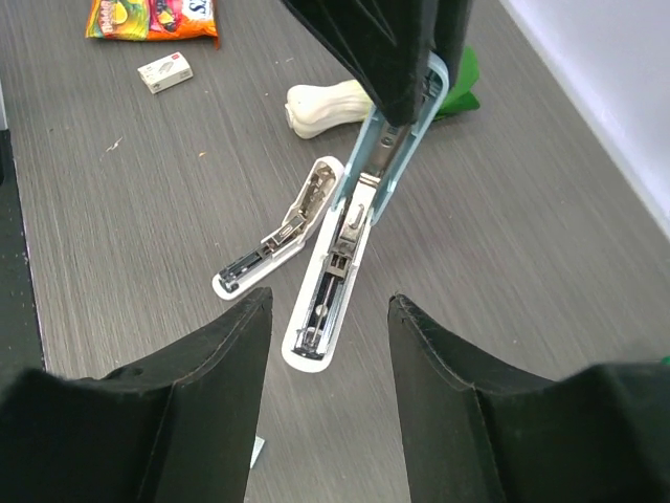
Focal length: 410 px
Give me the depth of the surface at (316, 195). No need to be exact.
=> 38 cm
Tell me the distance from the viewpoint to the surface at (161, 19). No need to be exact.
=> 50 cm
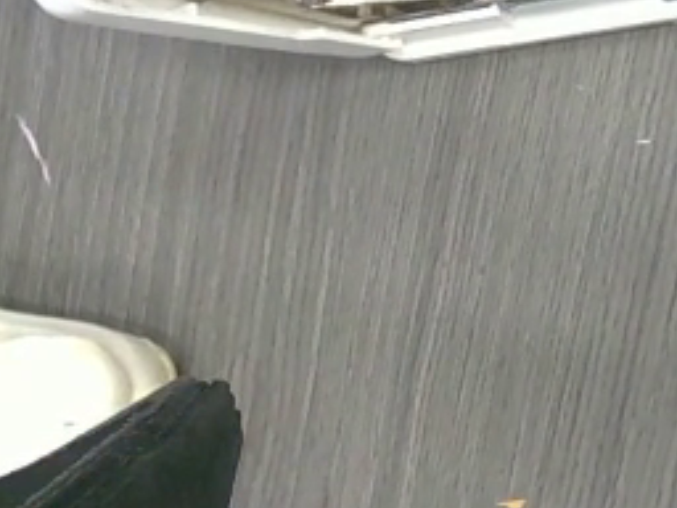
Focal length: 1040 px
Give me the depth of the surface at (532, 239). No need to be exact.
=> 30 cm
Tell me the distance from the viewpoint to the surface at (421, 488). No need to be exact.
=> 31 cm
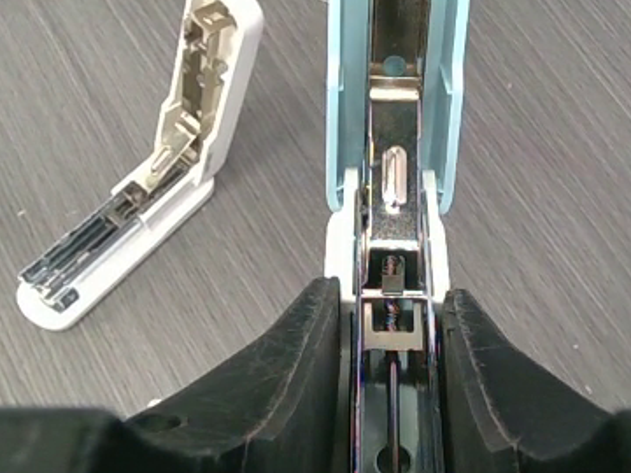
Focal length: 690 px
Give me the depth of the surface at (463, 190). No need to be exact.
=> 36 cm
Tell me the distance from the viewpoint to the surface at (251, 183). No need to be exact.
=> 36 cm
